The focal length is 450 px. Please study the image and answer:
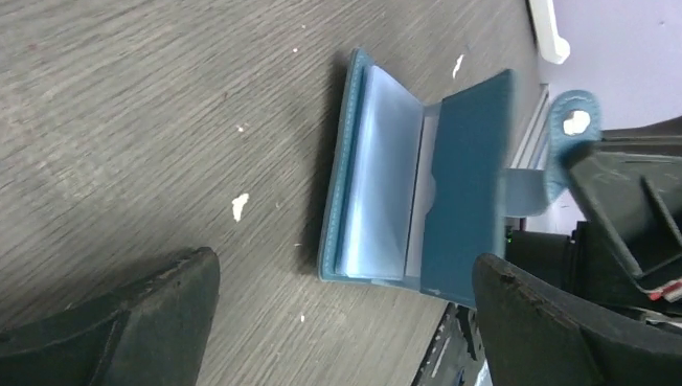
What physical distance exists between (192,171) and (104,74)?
0.038 meters

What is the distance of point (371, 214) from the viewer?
0.672ft

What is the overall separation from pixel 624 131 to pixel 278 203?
0.142 metres

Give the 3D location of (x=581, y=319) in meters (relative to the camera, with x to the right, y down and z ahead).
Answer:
(0.046, 0.024, 0.084)

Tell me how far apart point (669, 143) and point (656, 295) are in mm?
72

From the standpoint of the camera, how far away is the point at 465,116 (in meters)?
0.216

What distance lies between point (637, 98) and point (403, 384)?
1.653 feet

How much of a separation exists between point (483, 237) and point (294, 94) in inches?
3.88

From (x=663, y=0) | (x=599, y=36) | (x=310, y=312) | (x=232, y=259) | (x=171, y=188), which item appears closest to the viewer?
(x=171, y=188)

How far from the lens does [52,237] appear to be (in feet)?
0.366

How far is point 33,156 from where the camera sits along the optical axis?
107 millimetres

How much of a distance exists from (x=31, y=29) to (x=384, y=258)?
6.07 inches

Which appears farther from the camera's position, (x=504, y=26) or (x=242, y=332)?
(x=504, y=26)

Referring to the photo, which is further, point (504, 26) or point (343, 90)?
point (504, 26)

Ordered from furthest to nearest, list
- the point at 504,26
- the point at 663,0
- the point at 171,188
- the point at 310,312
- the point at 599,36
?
1. the point at 599,36
2. the point at 663,0
3. the point at 504,26
4. the point at 310,312
5. the point at 171,188

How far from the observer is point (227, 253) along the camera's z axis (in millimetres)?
159

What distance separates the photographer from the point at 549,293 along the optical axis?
4.00 inches

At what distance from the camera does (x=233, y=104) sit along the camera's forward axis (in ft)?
0.517

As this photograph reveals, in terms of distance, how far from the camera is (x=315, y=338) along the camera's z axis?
205 millimetres

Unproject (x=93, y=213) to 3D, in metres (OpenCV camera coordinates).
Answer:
(-0.065, 0.006, 0.120)

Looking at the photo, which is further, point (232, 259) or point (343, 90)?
point (343, 90)

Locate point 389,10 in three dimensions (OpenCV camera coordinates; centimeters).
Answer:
(2.6, -9.8, 24.5)

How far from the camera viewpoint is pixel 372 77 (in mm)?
206
